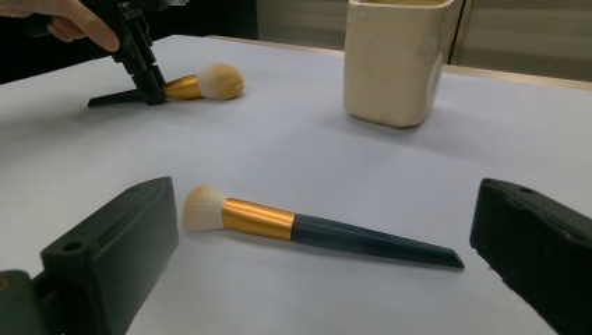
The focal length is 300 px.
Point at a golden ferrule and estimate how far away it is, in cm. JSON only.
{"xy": [249, 218], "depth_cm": 19.0}
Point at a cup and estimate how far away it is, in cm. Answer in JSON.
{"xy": [397, 30], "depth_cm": 24.3}
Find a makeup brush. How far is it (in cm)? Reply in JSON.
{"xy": [212, 211], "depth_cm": 19.2}
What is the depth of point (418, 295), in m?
0.16
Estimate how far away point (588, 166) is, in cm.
23.4
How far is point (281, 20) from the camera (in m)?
1.67
